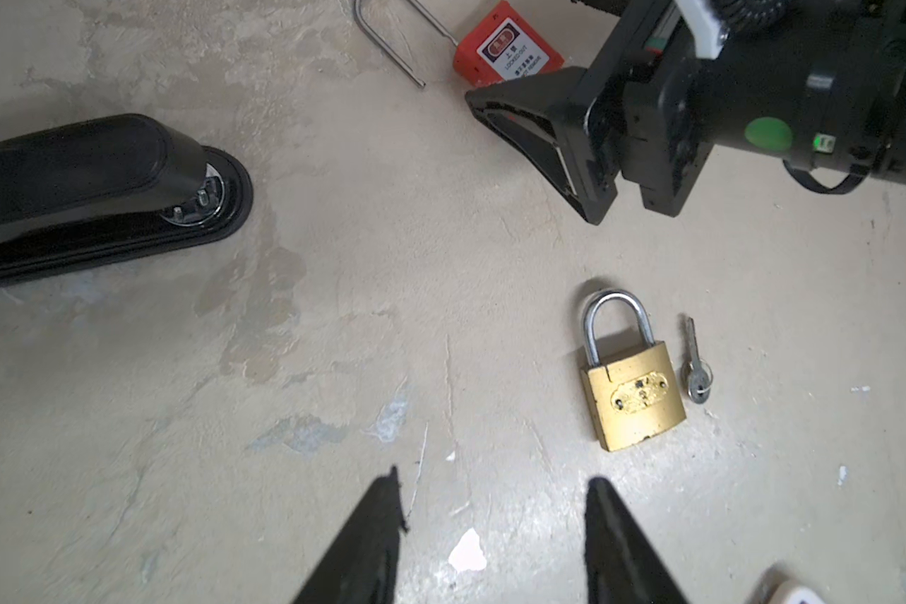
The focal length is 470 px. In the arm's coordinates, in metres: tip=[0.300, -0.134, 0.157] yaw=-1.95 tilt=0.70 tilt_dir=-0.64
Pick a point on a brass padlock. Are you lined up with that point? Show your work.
Brass padlock: at (630, 398)
Going straight down, the gripper lands at: (423, 411)
Gap right in the picture ≈ 0.102 m
Gap up in the picture ≈ 0.004 m
Picture right, in the arm's axes = (cos(yaw), sin(yaw)) = (cos(-1.95), sin(-1.95)) = (-0.370, -0.929)
Picture up, in the arm's axes = (-sin(yaw), cos(yaw)) = (0.929, -0.370)
Move = gap right × picture right + gap up × picture up = 0.102 × (-0.370, -0.929) + 0.004 × (0.929, -0.370) = (-0.034, -0.096) m
Goal = tip + move = (0.300, -0.134) + (-0.034, -0.096) = (0.266, -0.230) m
Length of the move = √((-0.034)² + (-0.096)²) = 0.102 m
Lined up (within 0.02 m)? 0.102 ≥ 0.02, so no
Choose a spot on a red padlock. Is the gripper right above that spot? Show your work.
Red padlock: at (507, 49)
Going straight down, the gripper lands at: (423, 411)
Gap right in the picture ≈ 0.036 m
Gap up in the picture ≈ 0.169 m
Picture right, in the arm's axes = (cos(yaw), sin(yaw)) = (cos(-1.95), sin(-1.95)) = (-0.370, -0.929)
Picture up, in the arm's axes = (-sin(yaw), cos(yaw)) = (0.929, -0.370)
Move = gap right × picture right + gap up × picture up = 0.036 × (-0.370, -0.929) + 0.169 × (0.929, -0.370) = (0.144, -0.096) m
Goal = tip + move = (0.300, -0.134) + (0.144, -0.096) = (0.444, -0.230) m
Length of the move = √(0.144² + (-0.096)²) = 0.173 m
Lined up (within 0.02 m)? 0.173 ≥ 0.02, so no
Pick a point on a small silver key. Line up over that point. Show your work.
Small silver key: at (695, 368)
Going straight down, the gripper lands at: (423, 411)
Gap right in the picture ≈ 0.148 m
Gap up in the picture ≈ 0.017 m
Picture right, in the arm's axes = (cos(yaw), sin(yaw)) = (cos(-1.95), sin(-1.95)) = (-0.370, -0.929)
Picture up, in the arm's axes = (-sin(yaw), cos(yaw)) = (0.929, -0.370)
Move = gap right × picture right + gap up × picture up = 0.148 × (-0.370, -0.929) + 0.017 × (0.929, -0.370) = (-0.039, -0.144) m
Goal = tip + move = (0.300, -0.134) + (-0.039, -0.144) = (0.261, -0.278) m
Length of the move = √((-0.039)² + (-0.144)²) = 0.149 m
Already lined up (within 0.02 m)? 0.149 ≥ 0.02, so no
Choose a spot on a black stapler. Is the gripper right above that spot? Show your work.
Black stapler: at (27, 200)
Going straight down, the gripper lands at: (423, 411)
Gap right in the picture ≈ -0.138 m
Gap up in the picture ≈ 0.073 m
Picture right, in the arm's axes = (cos(yaw), sin(yaw)) = (cos(-1.95), sin(-1.95)) = (-0.370, -0.929)
Picture up, in the arm's axes = (-sin(yaw), cos(yaw)) = (0.929, -0.370)
Move = gap right × picture right + gap up × picture up = -0.138 × (-0.370, -0.929) + 0.073 × (0.929, -0.370) = (0.119, 0.101) m
Goal = tip + move = (0.300, -0.134) + (0.119, 0.101) = (0.419, -0.033) m
Length of the move = √(0.119² + 0.101²) = 0.156 m
Lined up (within 0.02 m)? 0.156 ≥ 0.02, so no
